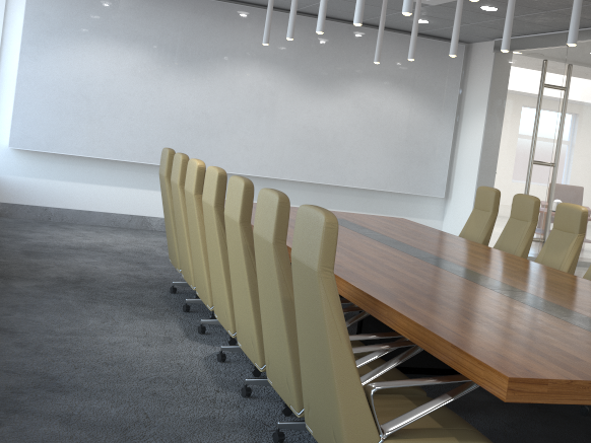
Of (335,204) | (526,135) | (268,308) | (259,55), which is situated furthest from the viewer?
(335,204)

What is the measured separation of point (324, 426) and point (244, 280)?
4.93 feet

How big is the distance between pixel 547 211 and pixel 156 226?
5601mm

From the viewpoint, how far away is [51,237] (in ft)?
37.6

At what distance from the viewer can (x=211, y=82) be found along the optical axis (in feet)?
42.9

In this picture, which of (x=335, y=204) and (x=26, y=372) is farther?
(x=335, y=204)

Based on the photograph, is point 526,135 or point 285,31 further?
point 285,31

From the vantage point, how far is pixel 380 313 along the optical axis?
480cm

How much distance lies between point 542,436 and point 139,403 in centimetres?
254

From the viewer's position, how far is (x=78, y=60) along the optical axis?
41.2ft

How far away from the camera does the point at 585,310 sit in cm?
535

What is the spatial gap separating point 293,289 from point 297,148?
9.33 meters

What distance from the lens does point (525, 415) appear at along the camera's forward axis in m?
6.21

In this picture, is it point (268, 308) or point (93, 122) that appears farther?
point (93, 122)

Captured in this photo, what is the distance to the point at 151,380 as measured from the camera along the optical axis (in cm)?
598

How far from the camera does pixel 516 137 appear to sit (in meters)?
12.6

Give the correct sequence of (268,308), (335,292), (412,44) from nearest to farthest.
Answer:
(335,292) < (268,308) < (412,44)

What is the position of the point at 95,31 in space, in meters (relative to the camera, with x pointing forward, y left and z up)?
(12.56, 2.77, 2.64)

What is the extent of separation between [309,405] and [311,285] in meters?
0.72

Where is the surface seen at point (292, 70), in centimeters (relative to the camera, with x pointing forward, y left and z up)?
(1340, 4, 226)

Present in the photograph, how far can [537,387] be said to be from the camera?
140 inches

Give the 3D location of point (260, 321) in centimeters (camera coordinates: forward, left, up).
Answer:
(546, 21, -60)

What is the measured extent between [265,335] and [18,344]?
86.6 inches
